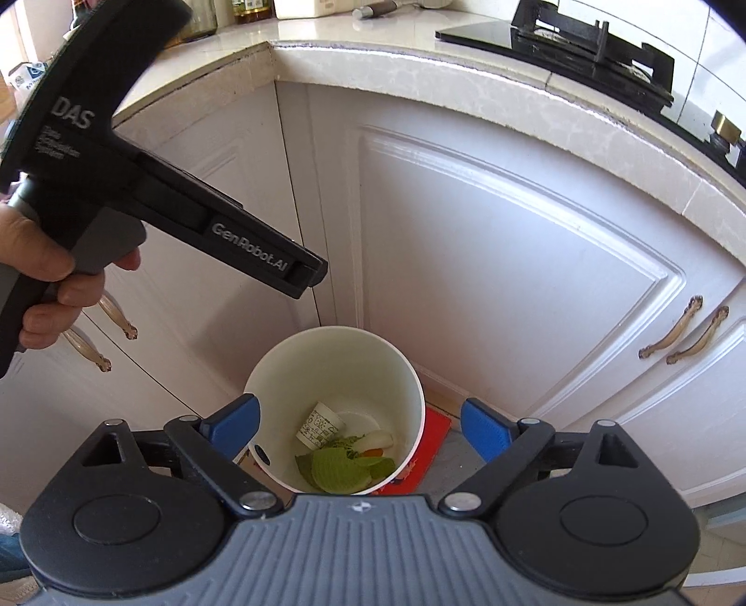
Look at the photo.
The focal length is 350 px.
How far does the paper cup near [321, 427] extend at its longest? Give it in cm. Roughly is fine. Maybe 9 centimeters.
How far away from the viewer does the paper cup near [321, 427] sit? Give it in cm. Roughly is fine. About 64 centimeters from the camera.
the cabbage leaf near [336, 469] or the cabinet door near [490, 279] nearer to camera It's the cabinet door.
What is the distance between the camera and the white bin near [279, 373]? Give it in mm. That's 522 millimeters.
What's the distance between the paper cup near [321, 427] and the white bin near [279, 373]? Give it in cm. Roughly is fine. About 17 centimeters, straight-line.
